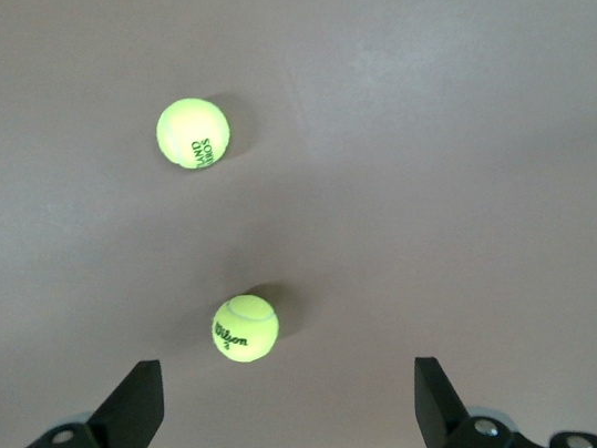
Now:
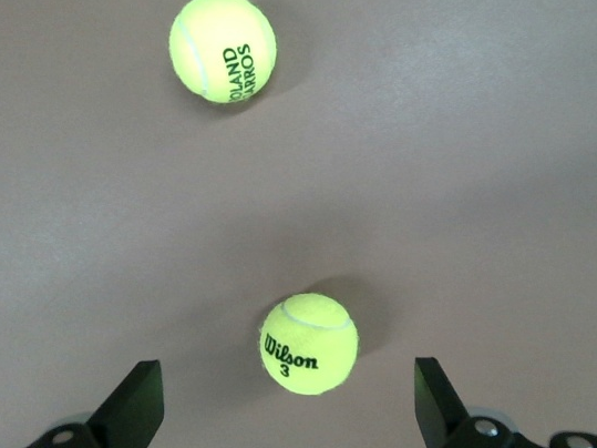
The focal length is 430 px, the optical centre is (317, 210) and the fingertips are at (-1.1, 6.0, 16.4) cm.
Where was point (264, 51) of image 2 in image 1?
[219, 139]
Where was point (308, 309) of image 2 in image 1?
[244, 307]
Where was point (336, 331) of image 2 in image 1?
[262, 321]
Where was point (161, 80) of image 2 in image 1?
[149, 145]
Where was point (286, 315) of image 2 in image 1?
[229, 310]
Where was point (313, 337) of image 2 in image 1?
[245, 325]
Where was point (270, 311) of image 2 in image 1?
[221, 305]
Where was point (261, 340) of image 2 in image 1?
[213, 325]
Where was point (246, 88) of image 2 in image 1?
[207, 162]
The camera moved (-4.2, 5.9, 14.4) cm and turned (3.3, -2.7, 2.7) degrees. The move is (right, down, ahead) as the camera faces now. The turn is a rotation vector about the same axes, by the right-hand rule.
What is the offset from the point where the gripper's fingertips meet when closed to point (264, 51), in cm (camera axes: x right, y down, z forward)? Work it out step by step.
Same point in image 1: (219, 139)
Lens distortion: small
With the camera's turn undone = (219, 139) rotated by (-3.3, 2.7, -2.7) degrees = (238, 169)
Shift in y = 169 - 51 = 118 px
Pixels from centre = 169 - 210 = -41 px
Depth = (focal length · move down - pixels from centre · move ahead) / shift = (430 · 5.9 - (-41) · 14.4) / 118 = (2537 - (-590.4)) / 118 = 3127.4 / 118 = 26.5 cm
Right of the camera = (x - centre x) · depth / focal length = (264 - 317) · 26.5 / 430 = -3.3 cm
Down from the camera = (y - centre y) · depth / focal length = (51 - 210) · 26.5 / 430 = -9.8 cm
From the fingertips = (right, down, depth) - fingertips = (-3.3, -9.8, 26.5) - (-1.1, 6.0, 16.4) = (-2.2, -15.8, 10.1) cm
Is that point where the fingertips would close? no
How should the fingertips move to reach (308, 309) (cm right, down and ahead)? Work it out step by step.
Same point in image 1: (244, 307)
Lens distortion: small
With the camera's turn undone = (244, 307) rotated by (-3.3, 2.7, -2.7) degrees = (269, 336)
Shift in x = 269 - 308 = -39 px
Pixels from centre = 269 - 317 = -48 px
Depth = (focal length · move right - pixels from centre · move ahead) / shift = (430 · (-4.2) - (-48) · 14.4) / (-39) = (-1806 - (-691.2)) / (-39) = -1114.8 / (-39) = 28.6 cm
Right of the camera = (x - centre x) · depth / focal length = (308 - 317) · 28.6 / 430 = -0.6 cm
Down from the camera = (y - centre y) · depth / focal length = (309 - 210) · 28.6 / 430 = 6.6 cm
From the fingertips = (right, down, depth) - fingertips = (-0.6, 6.6, 28.6) - (-1.1, 6.0, 16.4) = (0.5, 0.6, 12.2) cm
Is that point where the fingertips would close? no
